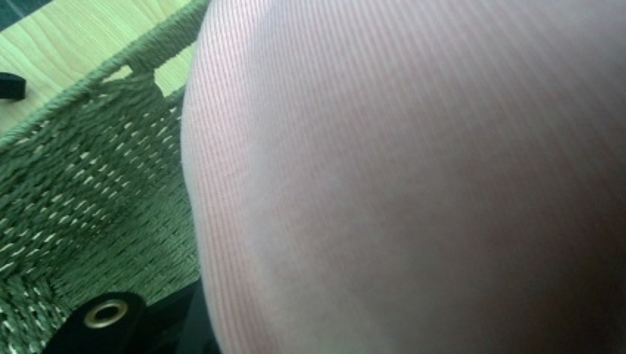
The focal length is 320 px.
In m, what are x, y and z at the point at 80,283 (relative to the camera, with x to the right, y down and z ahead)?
(-0.167, 0.077, 0.229)

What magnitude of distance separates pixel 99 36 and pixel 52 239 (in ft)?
0.72

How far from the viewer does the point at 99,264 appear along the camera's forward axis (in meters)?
0.23

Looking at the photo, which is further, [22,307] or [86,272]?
[86,272]

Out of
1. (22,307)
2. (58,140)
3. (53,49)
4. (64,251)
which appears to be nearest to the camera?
(58,140)

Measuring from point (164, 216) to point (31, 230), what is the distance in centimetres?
7.8

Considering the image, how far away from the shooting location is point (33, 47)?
12.40 inches

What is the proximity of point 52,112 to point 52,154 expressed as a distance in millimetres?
25

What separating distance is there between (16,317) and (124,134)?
119 mm

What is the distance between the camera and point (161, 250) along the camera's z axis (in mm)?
236

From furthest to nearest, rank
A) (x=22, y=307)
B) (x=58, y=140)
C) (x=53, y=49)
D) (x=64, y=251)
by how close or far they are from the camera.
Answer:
(x=53, y=49) → (x=64, y=251) → (x=22, y=307) → (x=58, y=140)

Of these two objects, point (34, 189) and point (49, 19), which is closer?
point (34, 189)

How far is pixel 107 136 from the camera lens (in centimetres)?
18.3

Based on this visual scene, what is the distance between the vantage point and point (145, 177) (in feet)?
0.78

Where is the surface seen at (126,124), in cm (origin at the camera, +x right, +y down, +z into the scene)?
(-11.0, -3.1, 18.8)

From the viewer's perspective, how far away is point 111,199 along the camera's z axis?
0.737 feet

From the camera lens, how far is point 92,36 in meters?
0.32

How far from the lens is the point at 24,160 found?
0.505ft

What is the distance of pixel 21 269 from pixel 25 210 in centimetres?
5.5

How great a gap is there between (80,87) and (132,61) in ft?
0.09

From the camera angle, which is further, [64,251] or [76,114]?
[64,251]

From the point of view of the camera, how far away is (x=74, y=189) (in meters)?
0.19

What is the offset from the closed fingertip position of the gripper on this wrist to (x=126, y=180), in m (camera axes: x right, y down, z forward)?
(-0.139, -0.006, 0.111)

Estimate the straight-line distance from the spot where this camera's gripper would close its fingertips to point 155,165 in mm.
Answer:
178

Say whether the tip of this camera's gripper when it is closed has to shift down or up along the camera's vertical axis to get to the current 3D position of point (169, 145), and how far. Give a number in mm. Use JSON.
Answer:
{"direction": "up", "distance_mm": 32}

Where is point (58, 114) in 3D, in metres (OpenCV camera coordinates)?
(-0.123, -0.031, 0.154)
